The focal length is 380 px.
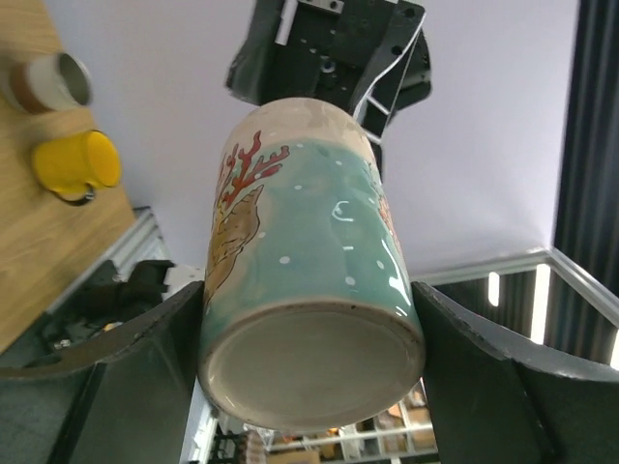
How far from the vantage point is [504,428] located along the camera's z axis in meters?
0.068

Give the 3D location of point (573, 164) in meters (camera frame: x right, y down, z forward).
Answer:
(1.805, -0.487, 2.595)

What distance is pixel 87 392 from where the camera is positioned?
64 mm

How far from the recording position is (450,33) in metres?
0.710

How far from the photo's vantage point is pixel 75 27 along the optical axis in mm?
691

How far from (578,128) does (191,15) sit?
2.733m

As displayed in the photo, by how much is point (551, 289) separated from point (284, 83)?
3640 millimetres

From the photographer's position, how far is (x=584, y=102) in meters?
2.439

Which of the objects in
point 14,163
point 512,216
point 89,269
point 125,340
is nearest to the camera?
point 125,340

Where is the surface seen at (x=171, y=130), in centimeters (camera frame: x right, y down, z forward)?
(-29.5, -21.7, 78.5)

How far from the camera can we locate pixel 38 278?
0.520 m

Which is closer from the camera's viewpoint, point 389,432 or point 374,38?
point 374,38

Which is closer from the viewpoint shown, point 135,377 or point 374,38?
point 135,377

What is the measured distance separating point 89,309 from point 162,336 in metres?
0.575

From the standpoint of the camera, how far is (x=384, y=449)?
4325mm

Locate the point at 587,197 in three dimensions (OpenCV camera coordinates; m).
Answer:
(1.828, -0.248, 2.488)

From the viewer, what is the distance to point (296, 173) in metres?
0.147

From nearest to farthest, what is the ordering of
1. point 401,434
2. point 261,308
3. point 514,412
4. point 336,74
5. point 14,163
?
point 514,412
point 261,308
point 336,74
point 14,163
point 401,434

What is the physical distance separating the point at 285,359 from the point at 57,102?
59.7cm

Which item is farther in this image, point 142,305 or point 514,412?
point 142,305

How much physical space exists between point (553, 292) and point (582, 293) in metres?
2.809

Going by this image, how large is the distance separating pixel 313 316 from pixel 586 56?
3053 millimetres

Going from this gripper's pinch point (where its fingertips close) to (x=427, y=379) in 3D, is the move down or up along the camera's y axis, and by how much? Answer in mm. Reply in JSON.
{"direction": "down", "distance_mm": 25}

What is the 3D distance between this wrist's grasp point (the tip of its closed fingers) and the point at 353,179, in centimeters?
4.4

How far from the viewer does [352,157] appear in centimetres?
16.6

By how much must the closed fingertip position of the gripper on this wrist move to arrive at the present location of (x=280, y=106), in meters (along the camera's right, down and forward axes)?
(-0.015, -0.083, 0.042)

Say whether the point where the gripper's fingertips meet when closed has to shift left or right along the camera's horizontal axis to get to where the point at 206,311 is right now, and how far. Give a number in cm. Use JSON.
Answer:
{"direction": "left", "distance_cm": 3.1}
